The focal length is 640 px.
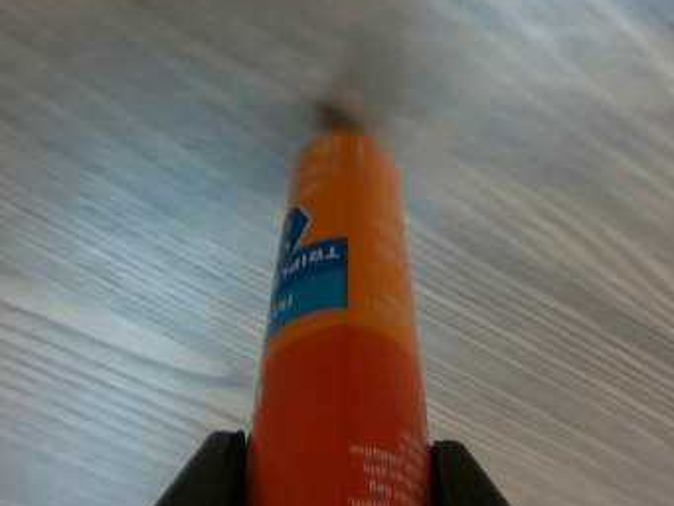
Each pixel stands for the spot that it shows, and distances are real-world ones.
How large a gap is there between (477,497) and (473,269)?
132 millimetres

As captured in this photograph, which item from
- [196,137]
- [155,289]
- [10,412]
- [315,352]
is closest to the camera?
[315,352]

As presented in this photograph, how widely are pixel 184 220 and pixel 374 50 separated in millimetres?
75

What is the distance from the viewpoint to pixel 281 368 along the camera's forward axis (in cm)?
9.6

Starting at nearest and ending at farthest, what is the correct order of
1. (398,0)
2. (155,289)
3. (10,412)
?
1. (398,0)
2. (155,289)
3. (10,412)

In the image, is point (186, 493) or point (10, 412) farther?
point (10, 412)

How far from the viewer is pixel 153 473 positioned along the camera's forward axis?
256 millimetres

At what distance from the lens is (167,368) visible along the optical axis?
22.5 centimetres

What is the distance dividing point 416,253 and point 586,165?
5.5 cm

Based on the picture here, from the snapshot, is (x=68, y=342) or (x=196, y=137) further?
(x=68, y=342)

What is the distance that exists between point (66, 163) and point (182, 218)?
3.6 centimetres

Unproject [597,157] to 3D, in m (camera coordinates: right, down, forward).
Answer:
(0.074, -0.027, 0.180)

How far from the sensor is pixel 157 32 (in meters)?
0.16

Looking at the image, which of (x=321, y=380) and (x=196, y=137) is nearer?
(x=321, y=380)

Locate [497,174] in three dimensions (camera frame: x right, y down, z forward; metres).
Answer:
(0.046, -0.022, 0.184)

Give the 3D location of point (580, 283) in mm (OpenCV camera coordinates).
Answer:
(77, 10, 204)

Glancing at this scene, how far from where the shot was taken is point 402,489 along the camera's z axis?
0.08m

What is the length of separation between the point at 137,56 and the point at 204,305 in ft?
0.27

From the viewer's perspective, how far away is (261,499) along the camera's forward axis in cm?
8.0

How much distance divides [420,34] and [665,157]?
0.259 feet

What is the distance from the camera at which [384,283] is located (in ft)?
0.36

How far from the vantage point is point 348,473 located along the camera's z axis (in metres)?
0.08

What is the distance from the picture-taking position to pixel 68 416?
23.9 cm
